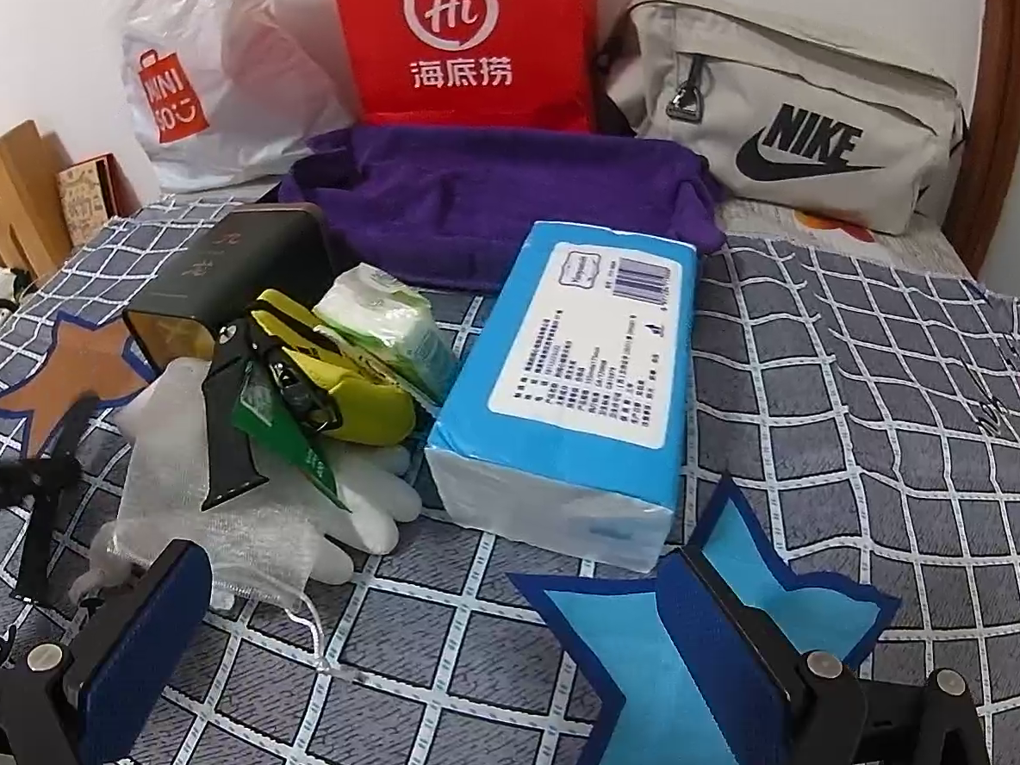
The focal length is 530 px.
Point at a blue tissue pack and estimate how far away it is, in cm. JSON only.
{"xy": [558, 436], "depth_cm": 17.6}
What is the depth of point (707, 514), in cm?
20.3
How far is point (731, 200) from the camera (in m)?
0.392
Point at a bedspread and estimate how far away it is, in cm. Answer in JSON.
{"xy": [874, 405], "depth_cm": 21.8}
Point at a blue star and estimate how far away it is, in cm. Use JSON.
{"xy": [654, 759], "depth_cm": 13.9}
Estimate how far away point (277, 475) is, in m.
0.194
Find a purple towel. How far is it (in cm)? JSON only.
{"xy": [438, 207], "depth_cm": 39.5}
